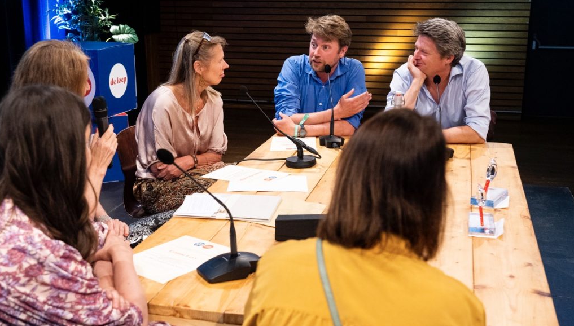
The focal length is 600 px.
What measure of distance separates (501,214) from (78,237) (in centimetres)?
156

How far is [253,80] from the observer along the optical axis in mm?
8187

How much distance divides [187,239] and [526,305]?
3.48 feet

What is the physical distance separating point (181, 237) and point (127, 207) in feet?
4.30

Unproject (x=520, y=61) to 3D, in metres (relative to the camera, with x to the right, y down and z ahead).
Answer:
(2.88, -1.25, 7.42)

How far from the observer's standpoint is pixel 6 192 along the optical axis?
137 centimetres

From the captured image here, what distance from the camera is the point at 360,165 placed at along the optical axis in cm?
111

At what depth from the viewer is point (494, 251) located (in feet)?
6.38

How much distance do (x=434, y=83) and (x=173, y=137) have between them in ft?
4.96

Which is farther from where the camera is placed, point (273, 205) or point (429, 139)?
point (273, 205)

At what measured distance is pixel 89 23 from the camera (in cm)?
577

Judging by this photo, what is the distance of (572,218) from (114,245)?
11.9 feet

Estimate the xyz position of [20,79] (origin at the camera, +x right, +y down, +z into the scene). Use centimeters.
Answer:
(-99, -31, 223)

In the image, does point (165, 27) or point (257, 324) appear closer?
point (257, 324)

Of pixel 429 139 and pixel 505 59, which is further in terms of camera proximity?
pixel 505 59

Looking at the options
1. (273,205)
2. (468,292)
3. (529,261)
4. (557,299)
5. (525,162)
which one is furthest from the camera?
(525,162)

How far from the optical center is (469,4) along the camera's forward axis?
7335 millimetres

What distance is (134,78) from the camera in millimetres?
5678

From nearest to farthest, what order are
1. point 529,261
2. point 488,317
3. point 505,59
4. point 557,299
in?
point 488,317
point 529,261
point 557,299
point 505,59

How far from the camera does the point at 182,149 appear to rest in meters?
3.30

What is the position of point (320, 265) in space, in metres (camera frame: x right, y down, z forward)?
(0.06, 0.19, 1.09)

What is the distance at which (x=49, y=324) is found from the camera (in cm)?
135

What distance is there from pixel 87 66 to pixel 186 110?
0.88 m
